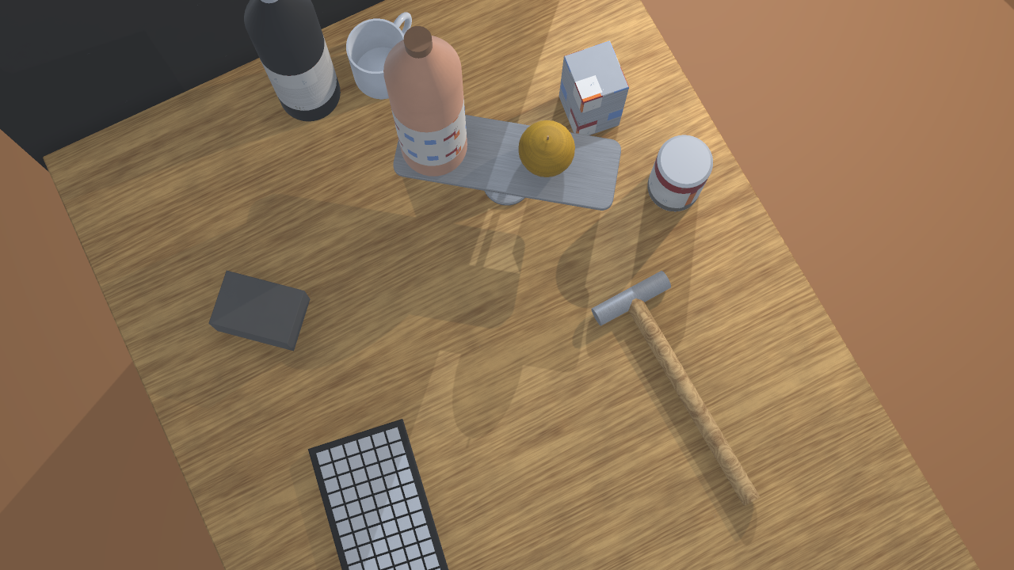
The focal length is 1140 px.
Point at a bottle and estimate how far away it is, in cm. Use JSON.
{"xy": [427, 102], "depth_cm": 127.4}
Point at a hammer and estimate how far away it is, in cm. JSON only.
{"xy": [676, 374], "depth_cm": 152.0}
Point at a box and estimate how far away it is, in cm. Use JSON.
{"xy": [592, 89], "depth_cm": 150.2}
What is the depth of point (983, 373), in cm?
243.3
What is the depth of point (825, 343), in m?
1.557
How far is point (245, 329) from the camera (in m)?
1.506
